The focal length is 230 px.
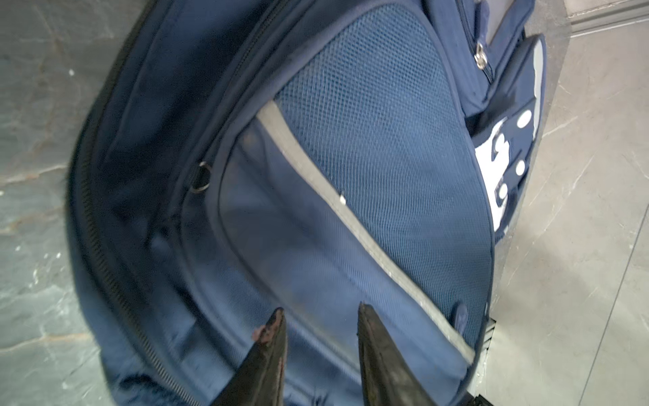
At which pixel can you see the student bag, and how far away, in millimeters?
(351, 176), 113 millimeters

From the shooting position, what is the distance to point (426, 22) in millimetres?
110

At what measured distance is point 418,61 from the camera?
113mm

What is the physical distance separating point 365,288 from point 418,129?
87 millimetres

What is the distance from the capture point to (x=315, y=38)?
92mm

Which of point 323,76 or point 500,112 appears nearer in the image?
point 323,76

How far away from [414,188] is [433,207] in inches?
1.00

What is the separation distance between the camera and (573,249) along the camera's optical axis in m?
0.534

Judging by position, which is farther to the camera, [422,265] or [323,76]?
[422,265]

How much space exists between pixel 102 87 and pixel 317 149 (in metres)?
0.122

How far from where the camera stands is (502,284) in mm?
641

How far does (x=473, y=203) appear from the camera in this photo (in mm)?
175

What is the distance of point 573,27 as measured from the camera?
0.539 meters

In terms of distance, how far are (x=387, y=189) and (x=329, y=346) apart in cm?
8.8

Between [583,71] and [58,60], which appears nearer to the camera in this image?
[58,60]

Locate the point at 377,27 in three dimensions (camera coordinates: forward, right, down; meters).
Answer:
(0.098, 0.023, -0.068)

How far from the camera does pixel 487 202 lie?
0.608 ft

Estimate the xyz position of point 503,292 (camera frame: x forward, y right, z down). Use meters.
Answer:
(0.637, 0.504, 0.257)
